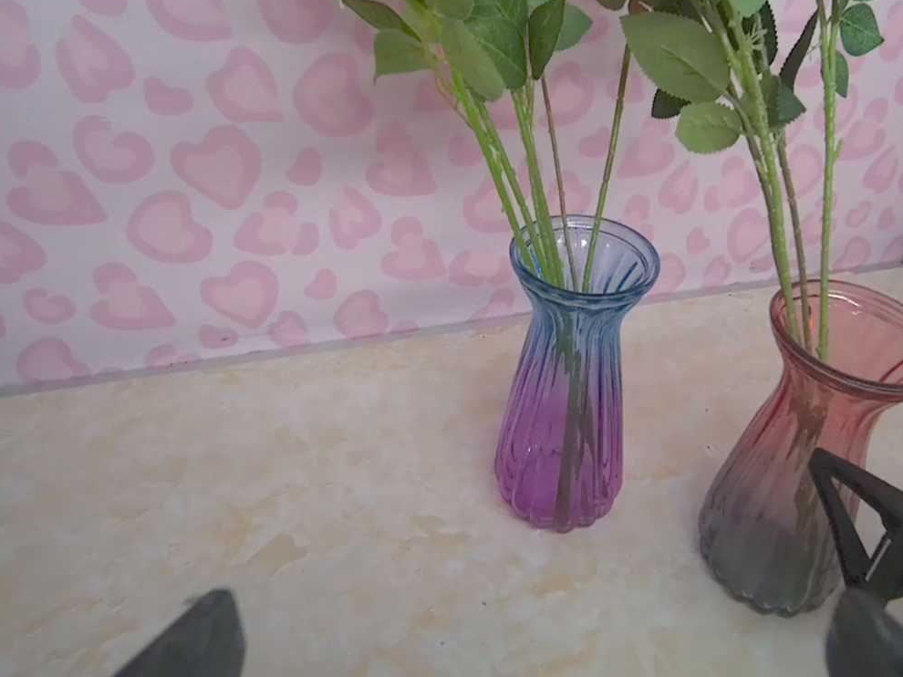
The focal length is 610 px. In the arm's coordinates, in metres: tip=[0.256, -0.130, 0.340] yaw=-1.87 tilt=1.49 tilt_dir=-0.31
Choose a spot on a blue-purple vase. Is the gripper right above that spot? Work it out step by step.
Blue-purple vase: pixel (566, 411)
Spot straight below the gripper: below the image
Error right in the image ≈ 0.047 m
Error up in the image ≈ 0.275 m
Image right, in the arm's axes = (cos(yaw), sin(yaw)) = (cos(-1.87), sin(-1.87)) = (-0.295, -0.956)
Image up, in the arm's axes = (-sin(yaw), cos(yaw)) = (0.956, -0.295)
Move = error right × image right + error up × image up = 0.047 × (-0.295, -0.956) + 0.275 × (0.956, -0.295) = (0.249, -0.126) m
Target = tip + move = (0.256, -0.130) + (0.249, -0.126) = (0.505, -0.256) m
Distance to move = √(0.249² + (-0.126)²) = 0.279 m
Lined up (within 0.02 m)? 0.279 ≥ 0.02, so no
